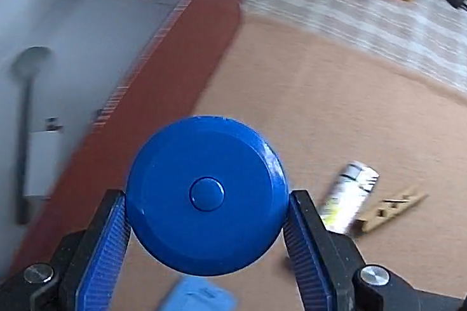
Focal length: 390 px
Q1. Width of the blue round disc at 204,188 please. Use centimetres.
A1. Roughly 4.8 centimetres.

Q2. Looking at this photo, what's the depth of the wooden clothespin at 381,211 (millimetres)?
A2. Roughly 233 millimetres.

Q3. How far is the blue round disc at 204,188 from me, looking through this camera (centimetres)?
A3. Roughly 11.1 centimetres.

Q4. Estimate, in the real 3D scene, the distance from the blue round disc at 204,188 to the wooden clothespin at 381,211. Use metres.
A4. Roughly 0.175 metres.

